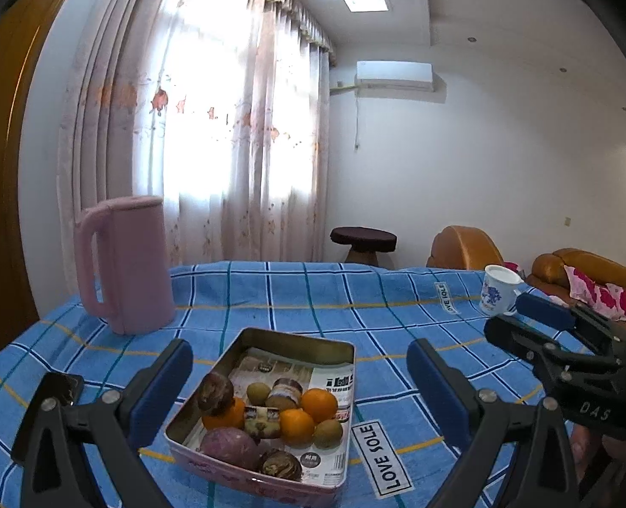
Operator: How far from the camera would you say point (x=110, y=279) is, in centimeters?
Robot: Around 30.4 centimeters.
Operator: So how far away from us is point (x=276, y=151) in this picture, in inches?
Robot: About 70.5 inches.
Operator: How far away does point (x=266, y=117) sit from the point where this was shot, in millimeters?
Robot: Looks like 1538 millimeters.
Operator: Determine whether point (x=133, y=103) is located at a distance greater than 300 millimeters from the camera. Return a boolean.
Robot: true
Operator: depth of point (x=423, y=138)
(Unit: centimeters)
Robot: Depth: 228.8 centimeters.
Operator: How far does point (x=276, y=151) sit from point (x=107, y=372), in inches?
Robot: Roughly 71.0 inches.
